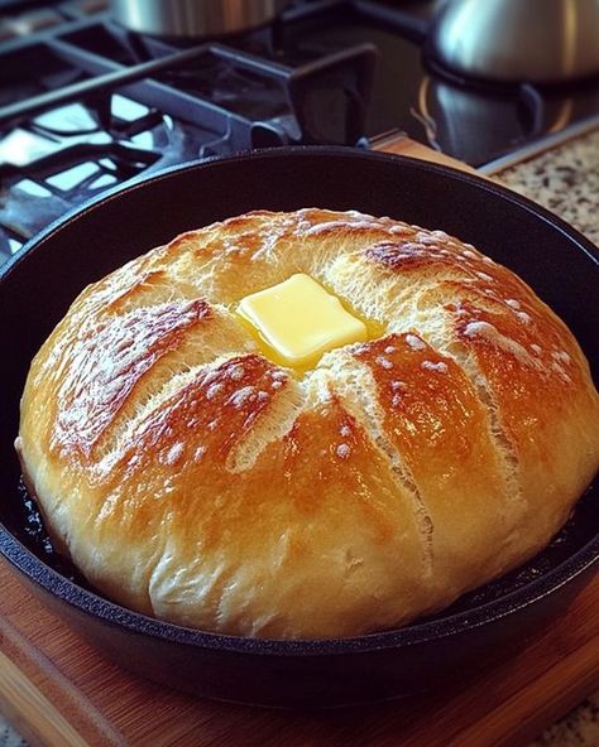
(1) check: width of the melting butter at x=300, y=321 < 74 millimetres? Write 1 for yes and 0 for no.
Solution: 1
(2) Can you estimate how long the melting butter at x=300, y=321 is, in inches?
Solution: 1.9 inches.
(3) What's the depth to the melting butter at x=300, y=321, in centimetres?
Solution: 52.7 centimetres.
